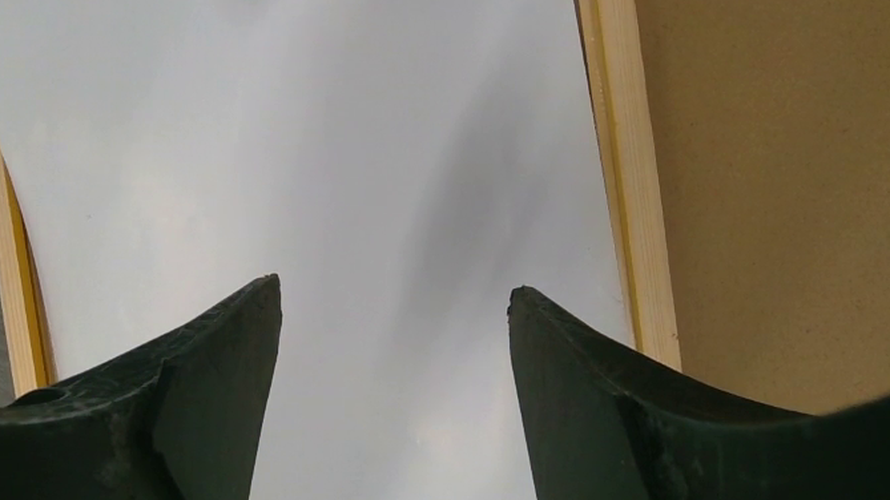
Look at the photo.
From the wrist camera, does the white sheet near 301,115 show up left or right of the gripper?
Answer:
left
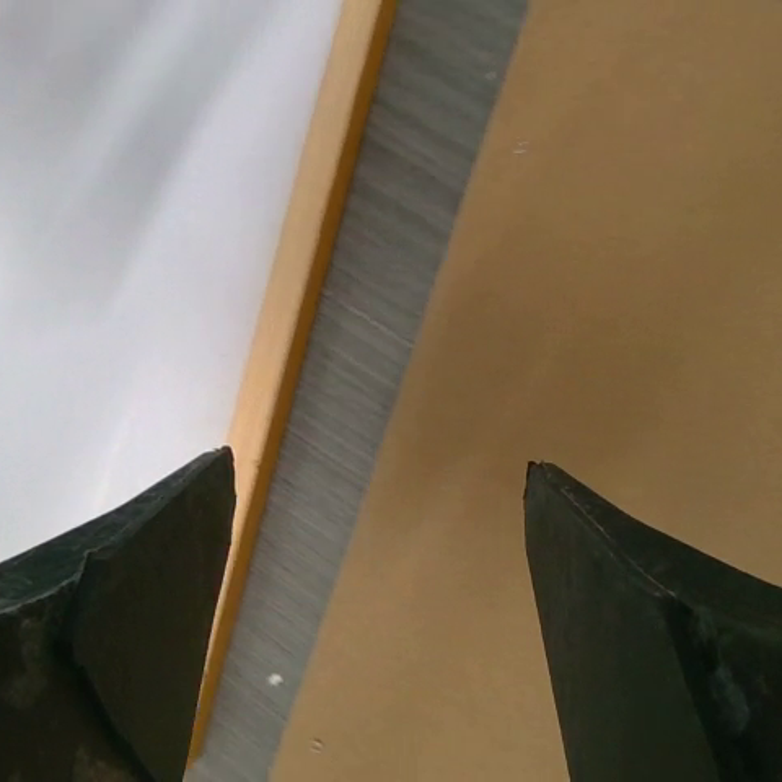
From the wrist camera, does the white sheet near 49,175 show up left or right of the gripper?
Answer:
left
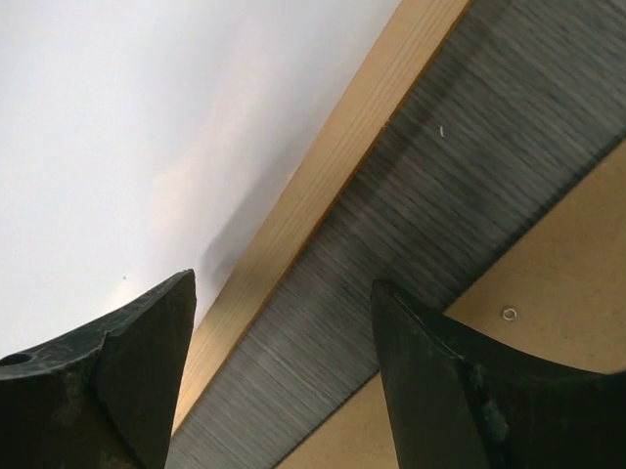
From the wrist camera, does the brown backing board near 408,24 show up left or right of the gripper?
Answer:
right
